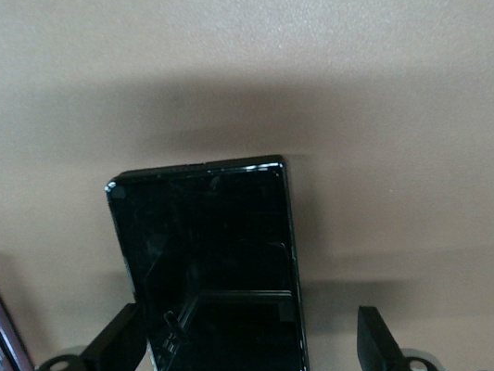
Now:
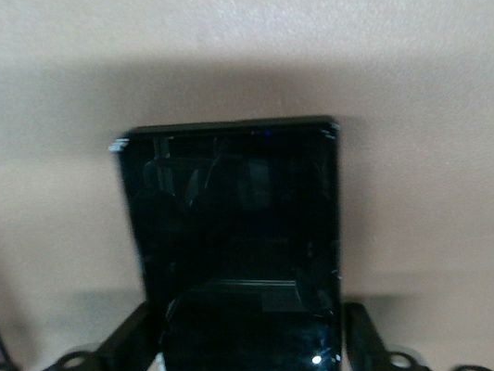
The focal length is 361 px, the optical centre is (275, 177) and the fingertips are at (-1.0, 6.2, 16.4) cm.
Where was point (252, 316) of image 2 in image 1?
[231, 318]
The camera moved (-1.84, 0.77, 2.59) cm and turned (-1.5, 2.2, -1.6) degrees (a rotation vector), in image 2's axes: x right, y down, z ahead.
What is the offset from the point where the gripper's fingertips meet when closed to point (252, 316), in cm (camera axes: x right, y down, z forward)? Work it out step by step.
Same point in image 1: (231, 318)
Lens distortion: small
With the camera's turn undone = (231, 318) rotated by (1.5, -2.2, 1.6) degrees = (214, 307)
Disparity in x = 214 − 252 = -38 px
Pixels from centre = 214 − 275 = -61 px
Depth = (focal length × move right − pixels from centre × move ahead) ÷ disparity = (361 × (-1.84) − (-61) × 2.59) ÷ (-38) = (-664.24 − (-157.99)) ÷ (-38) = -506.25 ÷ (-38) = 13.3 cm
Right of the camera = (x − centre x) × depth ÷ focal length = (252 − 275) × 13.3 ÷ 361 = -0.8 cm
Down from the camera = (y − centre y) × depth ÷ focal length = (316 − 177) × 13.3 ÷ 361 = 5.1 cm
From the fingertips = (right, down, depth) − fingertips = (-0.8, 5.1, 13.3) − (-1.0, 6.2, 16.4) = (0.2, -1.1, -3.1) cm
Between the fingers? maybe
